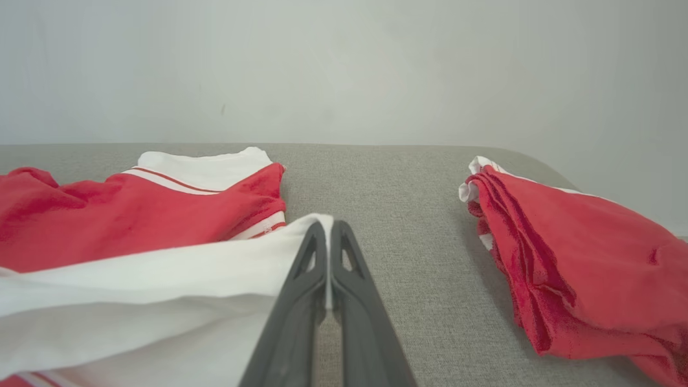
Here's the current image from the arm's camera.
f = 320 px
Which is further into the scene, the surface at (479, 222) or the surface at (558, 241)?
the surface at (479, 222)
Is the surface at (87, 19) in excess of 70 centimetres from the lens? Yes or no?
no
How far back from the lens is the surface at (247, 39)? Say it as you would aloud.
fifty-three centimetres
Report the point-to-point distance between the surface at (87, 19) and the surface at (247, 39). Say it as you would aloud.
twenty-five centimetres
Who is nearer to the camera, the surface at (0, 123) or the surface at (32, 211)?
the surface at (32, 211)
